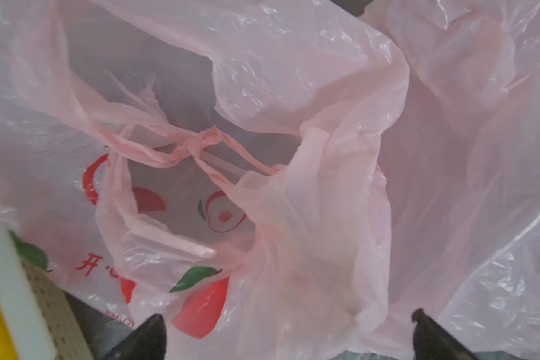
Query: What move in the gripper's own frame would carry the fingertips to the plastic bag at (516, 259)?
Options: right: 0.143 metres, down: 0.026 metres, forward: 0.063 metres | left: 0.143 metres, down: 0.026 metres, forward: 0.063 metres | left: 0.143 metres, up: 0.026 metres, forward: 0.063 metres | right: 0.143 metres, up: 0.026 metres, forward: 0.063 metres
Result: right: 0.143 metres, down: 0.026 metres, forward: 0.063 metres
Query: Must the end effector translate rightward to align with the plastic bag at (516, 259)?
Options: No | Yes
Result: Yes
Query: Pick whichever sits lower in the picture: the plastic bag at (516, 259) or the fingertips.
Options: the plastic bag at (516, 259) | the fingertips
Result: the fingertips
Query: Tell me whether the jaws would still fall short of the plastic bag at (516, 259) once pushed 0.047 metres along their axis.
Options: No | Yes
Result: Yes
